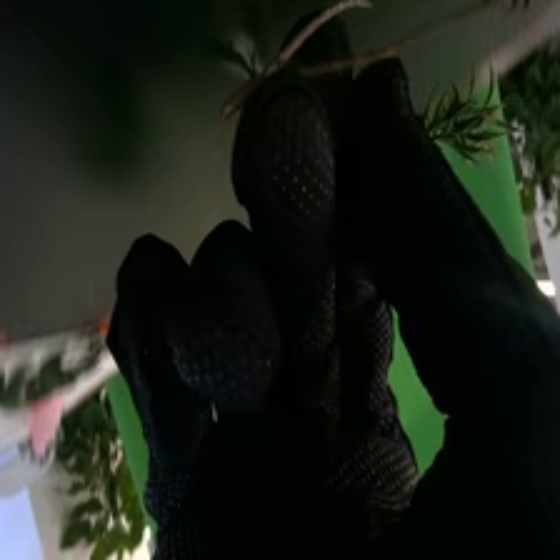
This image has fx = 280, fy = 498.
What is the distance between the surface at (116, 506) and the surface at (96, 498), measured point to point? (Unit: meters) 0.2
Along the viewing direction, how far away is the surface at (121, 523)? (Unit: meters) 2.6
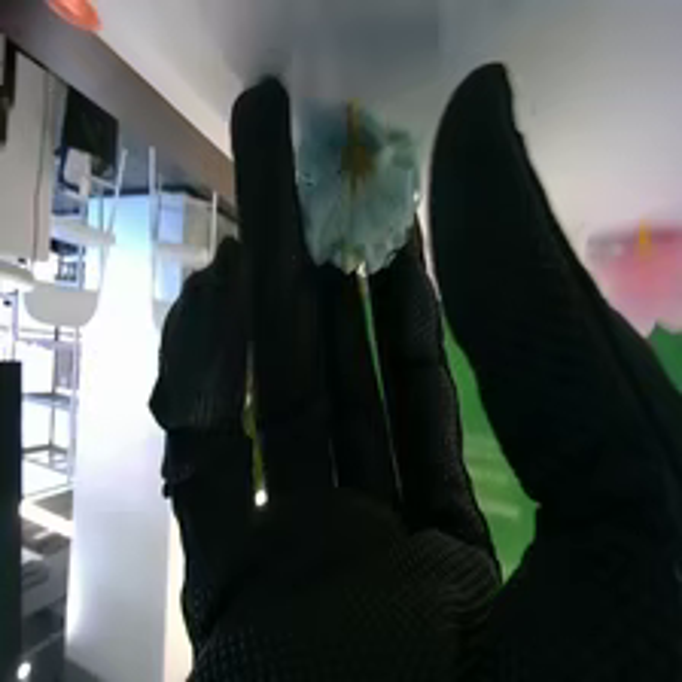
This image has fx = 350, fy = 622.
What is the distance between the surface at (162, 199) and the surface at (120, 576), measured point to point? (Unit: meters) 1.7
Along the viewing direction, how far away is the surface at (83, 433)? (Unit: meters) 2.8
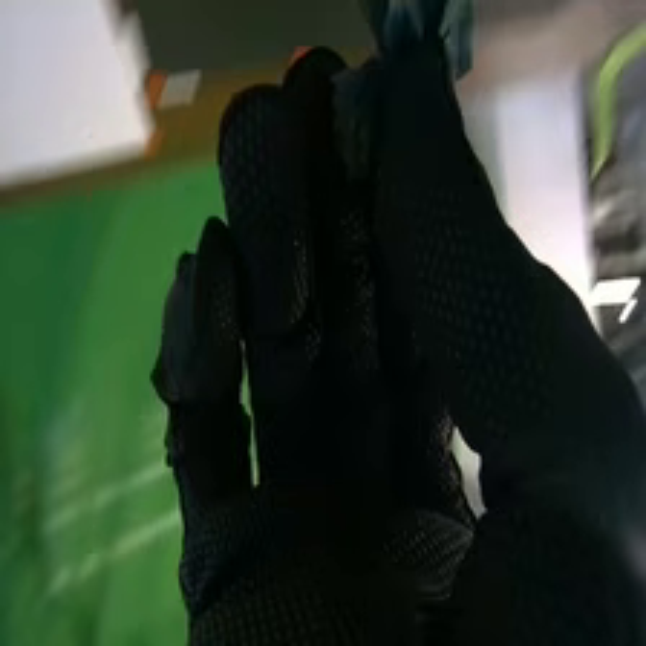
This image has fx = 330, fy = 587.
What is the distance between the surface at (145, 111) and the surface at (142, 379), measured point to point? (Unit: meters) 0.2
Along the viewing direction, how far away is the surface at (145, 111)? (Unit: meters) 0.3
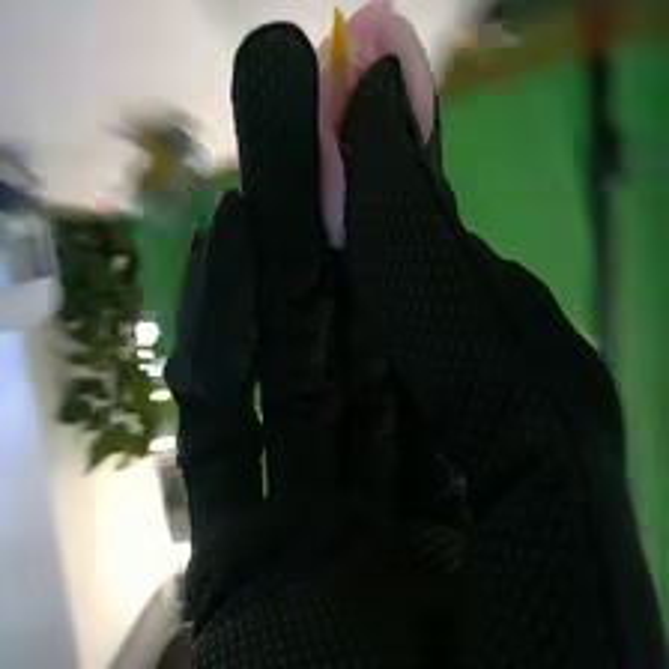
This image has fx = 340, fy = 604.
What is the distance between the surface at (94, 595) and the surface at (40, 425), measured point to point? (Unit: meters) 0.9
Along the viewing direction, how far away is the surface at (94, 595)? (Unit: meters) 2.6
